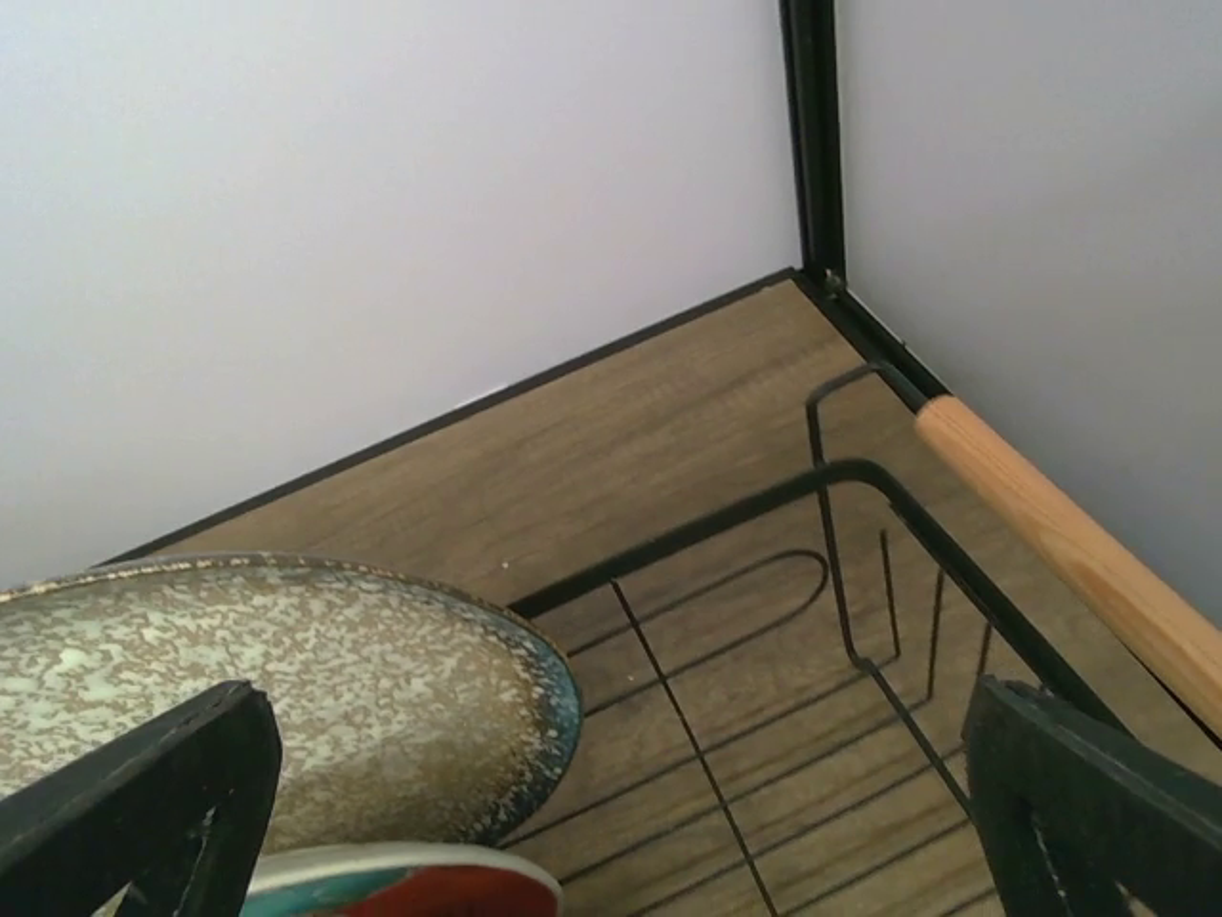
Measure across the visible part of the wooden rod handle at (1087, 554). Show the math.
Actual size ≈ 1.8 cm
Edges: (1064, 578), (1108, 533)
Apparent size = √((1108 − 1064)² + (578 − 533)²) = 63 px
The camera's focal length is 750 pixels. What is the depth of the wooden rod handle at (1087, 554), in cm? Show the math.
Depth = focal length × actual size ÷ apparent size = 750 × 1.8 ÷ 63 = 21.4 cm
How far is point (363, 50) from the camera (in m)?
0.474
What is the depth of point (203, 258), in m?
0.529
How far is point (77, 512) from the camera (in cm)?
63.4
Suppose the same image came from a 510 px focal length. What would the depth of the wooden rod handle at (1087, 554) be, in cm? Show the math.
Depth = focal length × actual size ÷ apparent size = 510 × 1.8 ÷ 63 = 14.6 cm
